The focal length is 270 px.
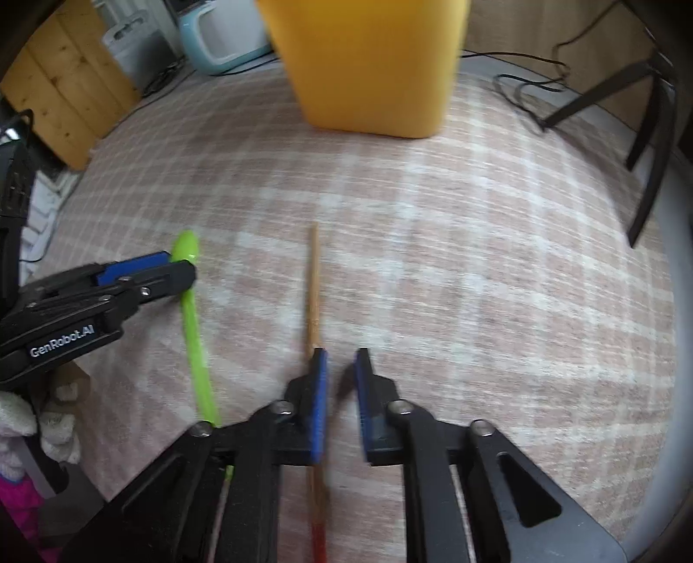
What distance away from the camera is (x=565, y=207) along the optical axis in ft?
0.467

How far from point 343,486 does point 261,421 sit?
0.258ft

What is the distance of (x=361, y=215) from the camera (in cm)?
16.0

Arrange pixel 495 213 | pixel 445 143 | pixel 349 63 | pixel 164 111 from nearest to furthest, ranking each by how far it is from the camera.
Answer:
1. pixel 349 63
2. pixel 495 213
3. pixel 445 143
4. pixel 164 111

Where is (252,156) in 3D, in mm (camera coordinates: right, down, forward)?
(-75, -109, 194)

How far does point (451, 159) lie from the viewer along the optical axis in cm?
16.7

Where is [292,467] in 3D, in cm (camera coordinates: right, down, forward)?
(-2.6, 9.6, 11.6)

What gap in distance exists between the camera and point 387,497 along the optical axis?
10.5cm

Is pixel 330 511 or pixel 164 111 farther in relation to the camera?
pixel 164 111

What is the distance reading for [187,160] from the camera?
0.212m

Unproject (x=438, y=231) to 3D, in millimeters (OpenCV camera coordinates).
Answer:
(58, -34, 149)

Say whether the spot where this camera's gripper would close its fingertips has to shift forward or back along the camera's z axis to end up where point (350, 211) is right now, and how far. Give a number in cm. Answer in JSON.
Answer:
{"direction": "forward", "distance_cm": 3.2}

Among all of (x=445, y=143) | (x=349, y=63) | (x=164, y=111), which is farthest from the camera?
(x=164, y=111)

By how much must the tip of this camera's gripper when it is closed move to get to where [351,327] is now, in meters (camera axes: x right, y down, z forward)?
(0.004, -0.016, 0.009)

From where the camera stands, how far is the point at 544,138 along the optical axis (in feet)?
0.549

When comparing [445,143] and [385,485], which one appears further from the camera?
[445,143]

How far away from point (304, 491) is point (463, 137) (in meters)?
0.266

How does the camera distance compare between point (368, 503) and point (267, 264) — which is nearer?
point (368, 503)

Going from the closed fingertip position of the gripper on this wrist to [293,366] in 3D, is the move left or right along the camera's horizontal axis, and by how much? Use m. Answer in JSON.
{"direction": "left", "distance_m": 0.027}

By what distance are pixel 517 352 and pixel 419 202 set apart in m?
0.107

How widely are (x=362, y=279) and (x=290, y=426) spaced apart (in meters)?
0.091

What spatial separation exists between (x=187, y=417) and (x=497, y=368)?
0.598 ft

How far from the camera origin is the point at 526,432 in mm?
103

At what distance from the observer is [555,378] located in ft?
0.359

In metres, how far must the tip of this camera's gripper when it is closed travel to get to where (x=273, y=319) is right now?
0.046

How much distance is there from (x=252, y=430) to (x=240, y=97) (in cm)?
33.6

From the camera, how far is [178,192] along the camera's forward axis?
19.6cm
